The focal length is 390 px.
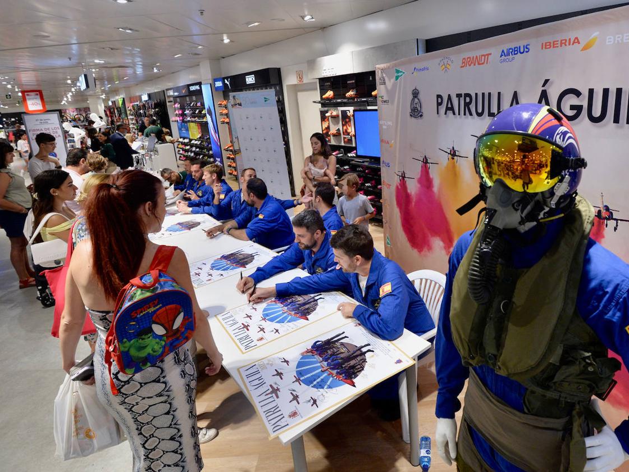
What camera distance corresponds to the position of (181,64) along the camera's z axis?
405 inches

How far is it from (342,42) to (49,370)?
548 cm

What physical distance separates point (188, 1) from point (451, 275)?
399 centimetres

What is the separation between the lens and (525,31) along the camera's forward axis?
2158mm

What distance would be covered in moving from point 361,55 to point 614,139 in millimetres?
4077

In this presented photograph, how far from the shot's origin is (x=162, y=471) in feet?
5.22

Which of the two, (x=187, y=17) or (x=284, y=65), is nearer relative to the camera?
(x=187, y=17)

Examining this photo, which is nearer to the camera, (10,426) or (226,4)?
(10,426)

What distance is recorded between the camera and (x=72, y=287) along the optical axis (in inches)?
61.8

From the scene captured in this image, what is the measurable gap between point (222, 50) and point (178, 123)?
20.6 feet

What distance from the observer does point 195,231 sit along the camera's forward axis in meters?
4.16

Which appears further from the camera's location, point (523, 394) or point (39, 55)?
point (39, 55)

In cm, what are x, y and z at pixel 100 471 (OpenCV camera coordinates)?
(-127, 139, 234)

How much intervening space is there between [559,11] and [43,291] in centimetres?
569

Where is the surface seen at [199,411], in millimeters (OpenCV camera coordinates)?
(-794, 1210, 2727)

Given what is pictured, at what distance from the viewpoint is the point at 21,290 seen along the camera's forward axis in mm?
4916

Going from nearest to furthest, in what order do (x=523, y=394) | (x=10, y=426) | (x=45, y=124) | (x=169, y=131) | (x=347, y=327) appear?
(x=523, y=394), (x=347, y=327), (x=10, y=426), (x=45, y=124), (x=169, y=131)

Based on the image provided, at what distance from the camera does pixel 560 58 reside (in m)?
2.01

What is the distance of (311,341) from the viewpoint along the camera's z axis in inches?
77.4

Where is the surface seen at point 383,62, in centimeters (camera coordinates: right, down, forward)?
(87, -219, 494)

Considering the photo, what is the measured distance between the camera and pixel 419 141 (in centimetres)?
325

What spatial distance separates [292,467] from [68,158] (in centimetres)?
460

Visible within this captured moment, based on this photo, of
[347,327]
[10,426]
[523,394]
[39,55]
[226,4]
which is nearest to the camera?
[523,394]
